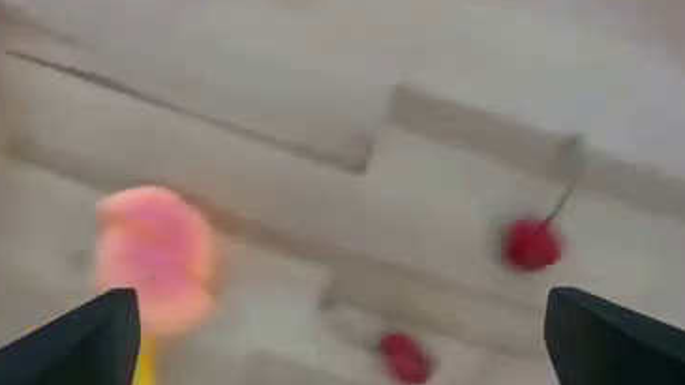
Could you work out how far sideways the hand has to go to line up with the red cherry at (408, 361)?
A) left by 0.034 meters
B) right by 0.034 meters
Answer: B) right by 0.034 meters
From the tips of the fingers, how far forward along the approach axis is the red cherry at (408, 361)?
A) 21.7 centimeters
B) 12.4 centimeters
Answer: B) 12.4 centimeters
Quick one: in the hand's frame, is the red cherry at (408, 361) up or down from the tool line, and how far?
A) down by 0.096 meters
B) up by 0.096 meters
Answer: A) down by 0.096 meters
